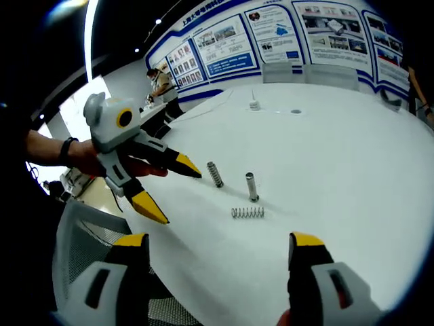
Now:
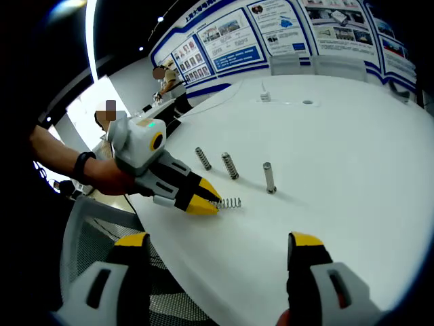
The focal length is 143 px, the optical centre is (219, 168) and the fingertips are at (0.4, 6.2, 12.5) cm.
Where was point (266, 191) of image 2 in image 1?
[248, 199]
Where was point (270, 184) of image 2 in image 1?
[252, 193]
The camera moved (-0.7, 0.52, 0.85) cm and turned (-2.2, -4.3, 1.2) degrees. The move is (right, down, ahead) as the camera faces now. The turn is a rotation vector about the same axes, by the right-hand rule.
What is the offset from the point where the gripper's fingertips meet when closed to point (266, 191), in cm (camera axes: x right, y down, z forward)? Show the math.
Same point in image 1: (248, 199)
Lens distortion: small
Without the rotation = (248, 199) rotated by (2.2, 4.3, -1.2) degrees = (260, 193)
Shift in x = 260 − 266 = -6 px, too small to triangulate
Depth by eye ≈ 22.7 cm
Right of the camera ≈ 7.7 cm
Down from the camera ≈ 3.8 cm
Offset = (right, down, depth) − fingertips = (7.7, 3.8, 22.7) − (0.4, 6.2, 12.5) = (7.3, -2.4, 10.2) cm
Between the fingers? no
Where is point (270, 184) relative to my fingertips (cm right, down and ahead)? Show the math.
Same point in image 1: (252, 193)
Lens distortion: small
Without the rotation = (252, 193) rotated by (2.2, 4.3, -1.2) degrees = (264, 187)
Shift in x = 264 − 270 = -6 px, too small to triangulate
Depth by eye ≈ 20.8 cm
Right of the camera ≈ 7.7 cm
Down from the camera ≈ 2.5 cm
Offset = (right, down, depth) − fingertips = (7.7, 2.5, 20.8) − (0.4, 6.2, 12.5) = (7.3, -3.7, 8.3) cm
Between the fingers? no
